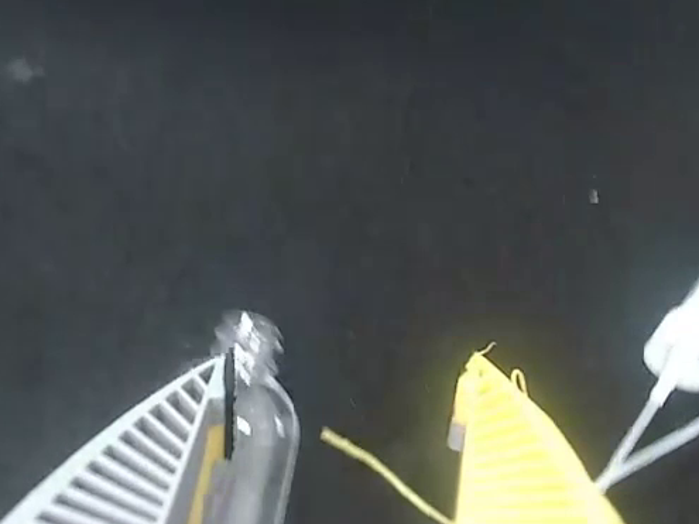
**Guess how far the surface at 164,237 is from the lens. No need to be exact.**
24cm

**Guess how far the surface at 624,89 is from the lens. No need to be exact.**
30cm

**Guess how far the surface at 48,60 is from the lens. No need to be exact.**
26cm

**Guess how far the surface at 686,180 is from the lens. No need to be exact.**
28cm

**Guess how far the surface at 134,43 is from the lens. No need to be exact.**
27cm

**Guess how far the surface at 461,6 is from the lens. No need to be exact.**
31cm

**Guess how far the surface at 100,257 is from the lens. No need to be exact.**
23cm

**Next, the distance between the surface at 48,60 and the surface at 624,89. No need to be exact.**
25cm

